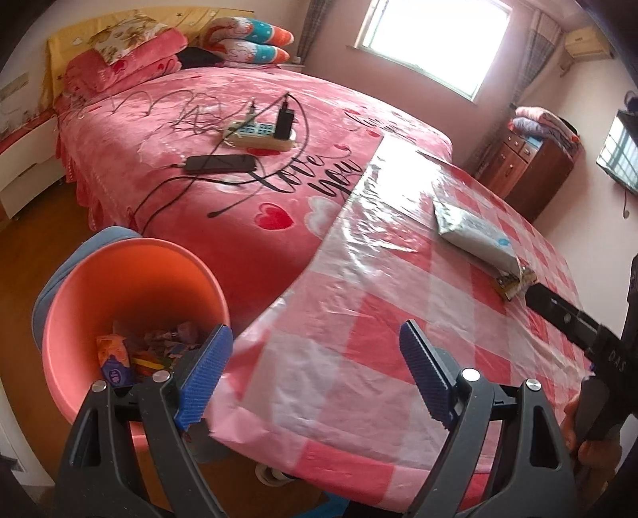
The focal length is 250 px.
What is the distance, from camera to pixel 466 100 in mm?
1732

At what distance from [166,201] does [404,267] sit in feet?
1.188

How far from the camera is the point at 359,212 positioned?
0.804 ft

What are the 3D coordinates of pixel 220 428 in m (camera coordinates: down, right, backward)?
(0.093, -0.053, -0.105)

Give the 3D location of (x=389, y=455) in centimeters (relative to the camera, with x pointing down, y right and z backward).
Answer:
(11.3, 4.3, -10.4)

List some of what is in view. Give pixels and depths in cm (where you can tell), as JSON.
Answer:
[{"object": "window", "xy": [435, 40]}, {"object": "orange bin", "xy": [132, 287], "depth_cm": 25.0}, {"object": "worktop", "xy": [359, 319], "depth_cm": 16.3}]

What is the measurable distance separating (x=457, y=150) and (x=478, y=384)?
278.9cm

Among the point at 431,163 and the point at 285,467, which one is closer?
the point at 285,467

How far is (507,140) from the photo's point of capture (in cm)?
149.2

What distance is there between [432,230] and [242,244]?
0.233 m

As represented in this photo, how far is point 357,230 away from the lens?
0.224m

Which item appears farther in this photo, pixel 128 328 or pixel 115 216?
pixel 115 216

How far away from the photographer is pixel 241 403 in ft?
0.389

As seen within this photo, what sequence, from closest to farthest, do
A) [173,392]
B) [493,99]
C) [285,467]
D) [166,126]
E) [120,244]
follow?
[173,392], [285,467], [120,244], [166,126], [493,99]

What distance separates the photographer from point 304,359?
13.4 centimetres

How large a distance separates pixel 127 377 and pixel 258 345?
0.226 metres

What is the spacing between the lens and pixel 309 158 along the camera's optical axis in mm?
506

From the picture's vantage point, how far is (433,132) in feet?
3.969
